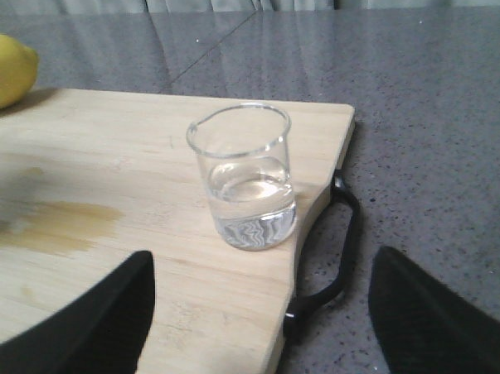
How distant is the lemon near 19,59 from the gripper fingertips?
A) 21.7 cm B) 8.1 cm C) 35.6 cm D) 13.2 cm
C
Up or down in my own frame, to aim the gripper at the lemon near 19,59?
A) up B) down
A
